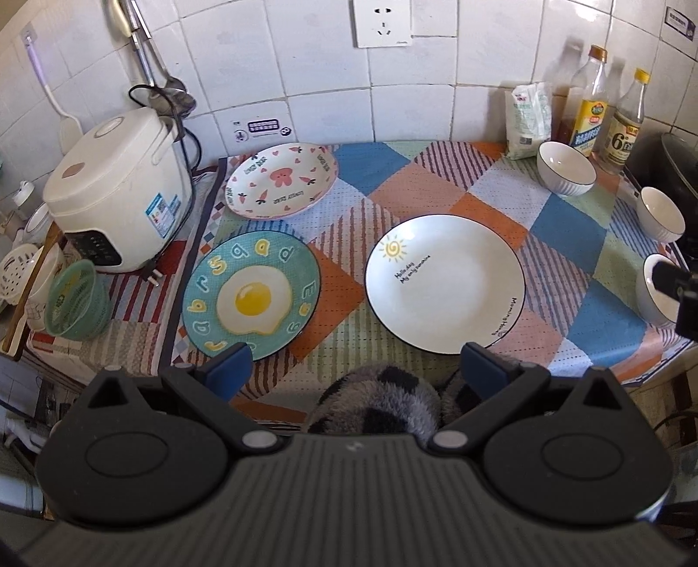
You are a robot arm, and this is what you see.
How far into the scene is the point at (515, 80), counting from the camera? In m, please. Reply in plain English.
The distance from the camera to the point at (515, 80) is 0.470 m.
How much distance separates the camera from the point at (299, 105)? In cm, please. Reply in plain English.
The point at (299, 105) appears at a camera distance of 54.5 cm.
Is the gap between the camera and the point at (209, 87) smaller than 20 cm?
No
